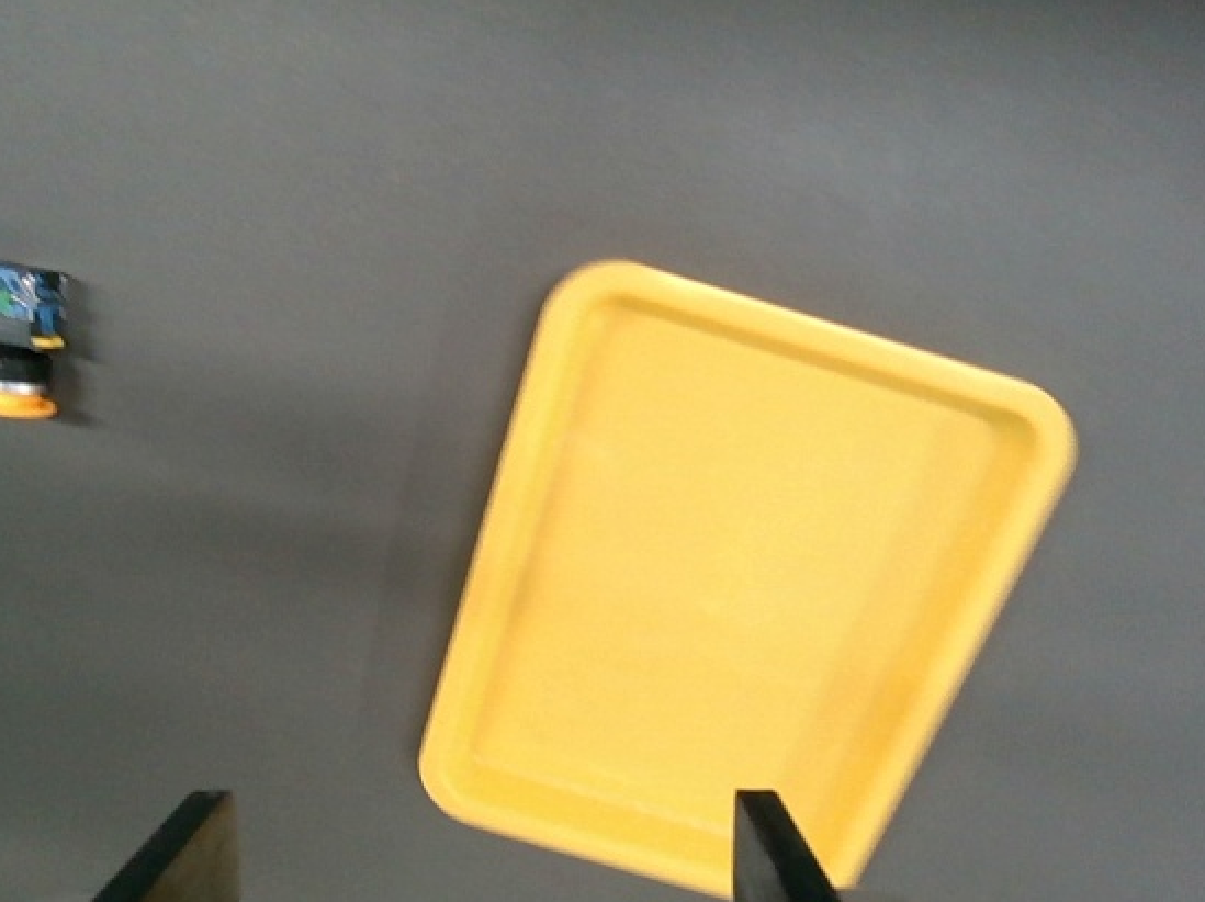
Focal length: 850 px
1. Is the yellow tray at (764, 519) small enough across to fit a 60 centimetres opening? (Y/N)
Y
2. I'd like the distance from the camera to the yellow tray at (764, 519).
459 millimetres
